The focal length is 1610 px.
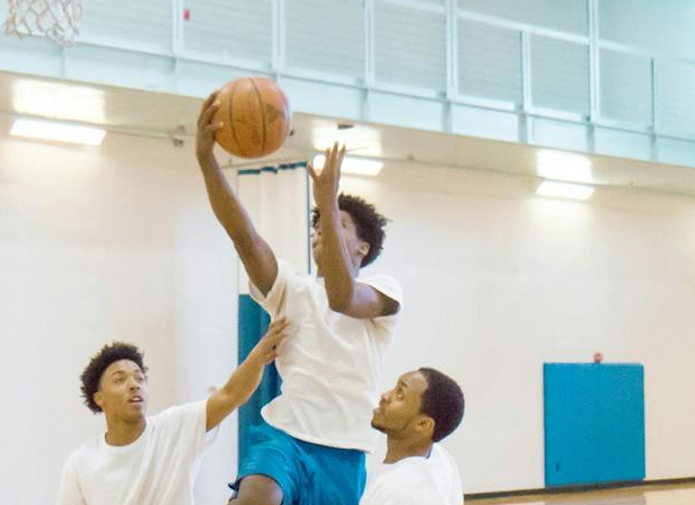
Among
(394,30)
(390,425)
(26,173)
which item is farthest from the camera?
(394,30)

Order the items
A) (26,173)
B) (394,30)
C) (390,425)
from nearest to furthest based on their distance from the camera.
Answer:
(390,425) → (26,173) → (394,30)

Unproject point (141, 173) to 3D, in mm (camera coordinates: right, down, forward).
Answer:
(-1907, -738, 14804)

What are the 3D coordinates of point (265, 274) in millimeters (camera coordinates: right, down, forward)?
(-233, 63, 4569)

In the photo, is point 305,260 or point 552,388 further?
point 552,388

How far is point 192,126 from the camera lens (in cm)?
1432

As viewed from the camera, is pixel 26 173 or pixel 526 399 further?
pixel 526 399

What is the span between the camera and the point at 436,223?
1744cm

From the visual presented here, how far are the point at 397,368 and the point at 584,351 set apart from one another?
330 centimetres

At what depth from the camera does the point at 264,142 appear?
4.58 m

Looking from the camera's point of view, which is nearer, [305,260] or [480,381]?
[305,260]

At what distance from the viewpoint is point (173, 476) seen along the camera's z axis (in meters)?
4.38

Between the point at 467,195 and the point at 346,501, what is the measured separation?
13.4 m

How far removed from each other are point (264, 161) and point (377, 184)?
2.12 metres

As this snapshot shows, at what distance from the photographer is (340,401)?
15.3ft

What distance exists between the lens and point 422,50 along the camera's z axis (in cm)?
1700

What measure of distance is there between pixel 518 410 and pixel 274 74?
21.4ft

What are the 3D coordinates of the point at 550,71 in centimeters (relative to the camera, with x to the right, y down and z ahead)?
(225, -201, 1817)

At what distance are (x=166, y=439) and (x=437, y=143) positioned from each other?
11721 mm

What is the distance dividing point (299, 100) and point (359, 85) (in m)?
0.72

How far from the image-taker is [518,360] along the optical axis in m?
18.3

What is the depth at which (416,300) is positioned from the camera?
56.3ft

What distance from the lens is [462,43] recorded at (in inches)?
685
